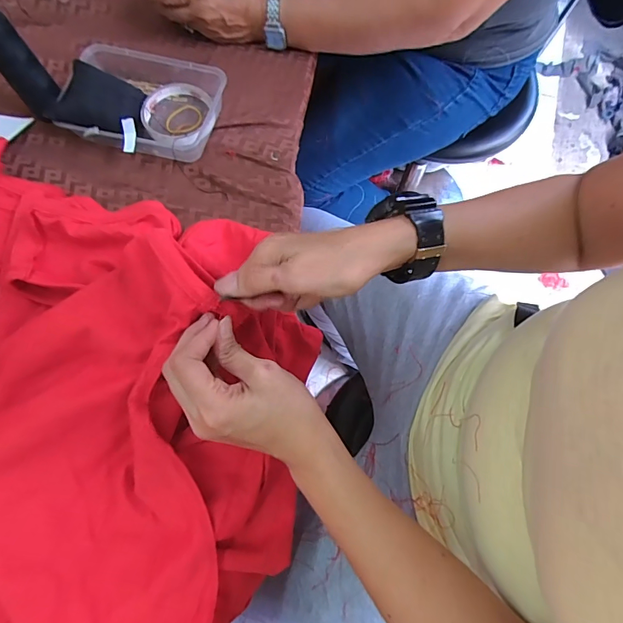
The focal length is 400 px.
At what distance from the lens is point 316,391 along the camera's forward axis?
1031 mm

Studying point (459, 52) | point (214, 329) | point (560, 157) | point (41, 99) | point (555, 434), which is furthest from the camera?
point (560, 157)

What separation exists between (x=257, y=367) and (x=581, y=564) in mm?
218

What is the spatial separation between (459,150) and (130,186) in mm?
553

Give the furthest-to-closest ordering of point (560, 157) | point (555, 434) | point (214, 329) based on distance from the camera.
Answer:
point (560, 157) > point (214, 329) > point (555, 434)

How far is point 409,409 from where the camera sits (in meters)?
0.467

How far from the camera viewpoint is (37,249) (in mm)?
374

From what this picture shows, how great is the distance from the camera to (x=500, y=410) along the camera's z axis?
0.323 m

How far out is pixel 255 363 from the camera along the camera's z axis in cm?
29.2

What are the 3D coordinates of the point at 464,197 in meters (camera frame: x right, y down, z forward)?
(0.464, -0.346, 1.207)

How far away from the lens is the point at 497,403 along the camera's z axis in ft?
1.076

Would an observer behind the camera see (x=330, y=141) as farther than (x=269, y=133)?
Yes

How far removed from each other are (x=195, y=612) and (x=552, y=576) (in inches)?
9.95

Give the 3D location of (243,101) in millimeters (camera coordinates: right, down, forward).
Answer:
(-84, -261, 494)

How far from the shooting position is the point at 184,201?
0.453m

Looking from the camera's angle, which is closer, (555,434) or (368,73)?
(555,434)

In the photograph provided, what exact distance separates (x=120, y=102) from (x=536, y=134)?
1257 mm

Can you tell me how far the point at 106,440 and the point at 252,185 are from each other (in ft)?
0.989

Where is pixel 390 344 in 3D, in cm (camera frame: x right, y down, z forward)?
(10.3, 4.2, 51.6)

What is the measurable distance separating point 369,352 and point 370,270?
0.270 m

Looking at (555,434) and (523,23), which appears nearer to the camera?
(555,434)

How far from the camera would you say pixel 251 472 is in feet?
1.171

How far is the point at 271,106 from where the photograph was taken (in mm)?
490
